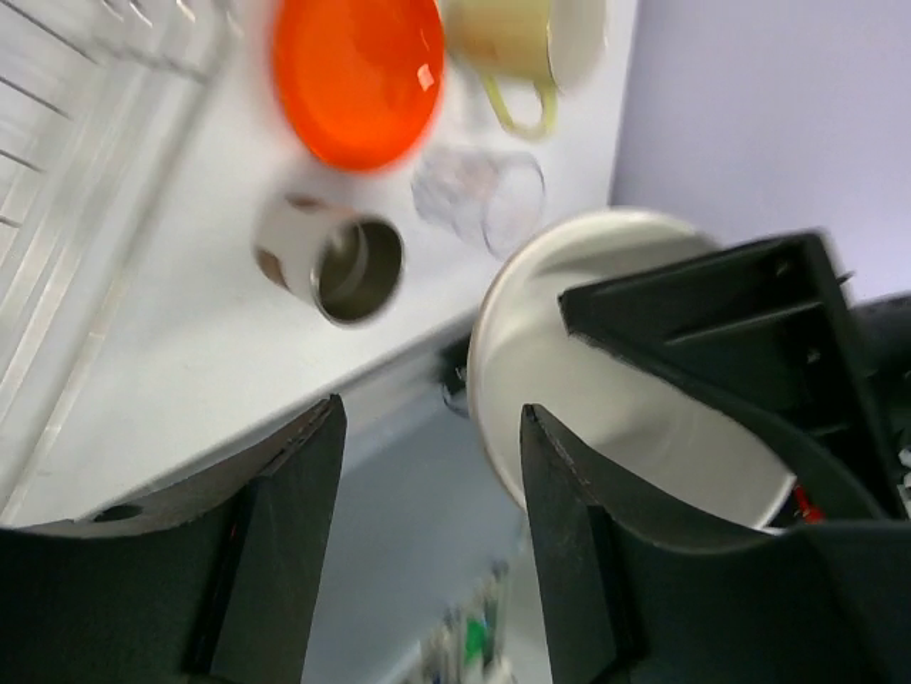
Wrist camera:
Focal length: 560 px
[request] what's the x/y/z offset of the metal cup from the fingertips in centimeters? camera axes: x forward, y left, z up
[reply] (27.1, 7.2, 7.5)
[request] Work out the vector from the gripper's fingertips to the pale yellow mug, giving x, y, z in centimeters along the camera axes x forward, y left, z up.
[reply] (23.3, -7.2, 22.6)
